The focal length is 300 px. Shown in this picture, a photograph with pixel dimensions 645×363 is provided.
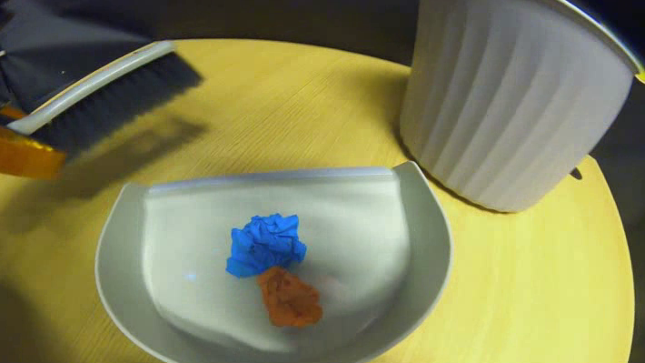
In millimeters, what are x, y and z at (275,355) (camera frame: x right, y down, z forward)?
(-22, 103, 127)

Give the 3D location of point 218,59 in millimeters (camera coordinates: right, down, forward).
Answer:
(-149, -229, 405)

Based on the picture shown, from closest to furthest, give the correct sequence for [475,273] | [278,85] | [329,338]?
1. [329,338]
2. [475,273]
3. [278,85]

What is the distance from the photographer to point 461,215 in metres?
0.228

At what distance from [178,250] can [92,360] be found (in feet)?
0.394

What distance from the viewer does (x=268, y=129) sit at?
278 mm

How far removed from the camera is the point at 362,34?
42.1cm

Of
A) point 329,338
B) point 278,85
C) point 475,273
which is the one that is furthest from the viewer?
point 278,85

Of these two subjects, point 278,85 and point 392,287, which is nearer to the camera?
point 392,287

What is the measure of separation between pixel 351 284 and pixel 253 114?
0.220m

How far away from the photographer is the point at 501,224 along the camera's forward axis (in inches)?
8.93

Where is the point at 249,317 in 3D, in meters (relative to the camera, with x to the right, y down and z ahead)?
(-0.040, 0.086, 0.143)

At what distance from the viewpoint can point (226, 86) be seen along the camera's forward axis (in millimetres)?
339

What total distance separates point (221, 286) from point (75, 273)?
0.143m

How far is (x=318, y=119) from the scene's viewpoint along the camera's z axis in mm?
293

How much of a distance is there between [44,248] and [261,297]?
8.95 inches

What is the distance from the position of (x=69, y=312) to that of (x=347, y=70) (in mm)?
442

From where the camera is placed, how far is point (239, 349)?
0.127m

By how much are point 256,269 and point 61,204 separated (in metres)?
0.236

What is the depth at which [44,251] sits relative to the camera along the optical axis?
17.1 centimetres

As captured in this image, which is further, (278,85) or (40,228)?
(278,85)

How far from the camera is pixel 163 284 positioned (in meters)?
0.150
